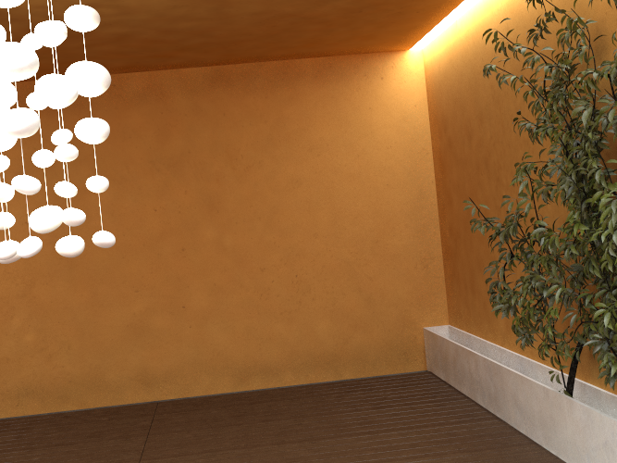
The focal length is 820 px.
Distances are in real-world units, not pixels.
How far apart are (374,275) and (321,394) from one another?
49.7 inches

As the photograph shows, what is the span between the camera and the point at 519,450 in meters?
5.02

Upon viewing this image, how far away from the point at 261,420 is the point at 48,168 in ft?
9.88

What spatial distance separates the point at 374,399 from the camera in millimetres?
6695

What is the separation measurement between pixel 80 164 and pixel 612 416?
492 centimetres

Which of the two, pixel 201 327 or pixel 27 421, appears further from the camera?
pixel 201 327

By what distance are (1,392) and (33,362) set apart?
1.27ft

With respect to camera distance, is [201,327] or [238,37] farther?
[201,327]

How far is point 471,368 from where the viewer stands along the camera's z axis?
20.9ft

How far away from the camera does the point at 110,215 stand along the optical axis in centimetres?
740

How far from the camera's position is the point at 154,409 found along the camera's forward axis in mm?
7041

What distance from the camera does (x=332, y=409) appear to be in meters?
6.47

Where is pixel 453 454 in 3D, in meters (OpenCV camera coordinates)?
(0.88, 1.35, 5.06)

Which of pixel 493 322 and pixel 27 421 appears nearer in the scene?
pixel 493 322

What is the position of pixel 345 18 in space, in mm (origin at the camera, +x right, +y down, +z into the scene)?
(279, -1610, 6211)

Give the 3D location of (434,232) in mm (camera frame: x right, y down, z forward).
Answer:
(1178, 12, 7751)

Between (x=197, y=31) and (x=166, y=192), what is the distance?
6.03 feet

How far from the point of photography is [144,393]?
7449 millimetres

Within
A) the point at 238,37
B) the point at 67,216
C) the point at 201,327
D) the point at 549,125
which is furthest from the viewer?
the point at 201,327

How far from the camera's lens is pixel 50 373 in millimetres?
7348

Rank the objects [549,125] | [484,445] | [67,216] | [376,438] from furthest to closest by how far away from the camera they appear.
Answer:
[376,438]
[484,445]
[549,125]
[67,216]

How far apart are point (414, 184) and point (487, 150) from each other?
60.1 inches

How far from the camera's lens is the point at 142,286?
24.4 ft
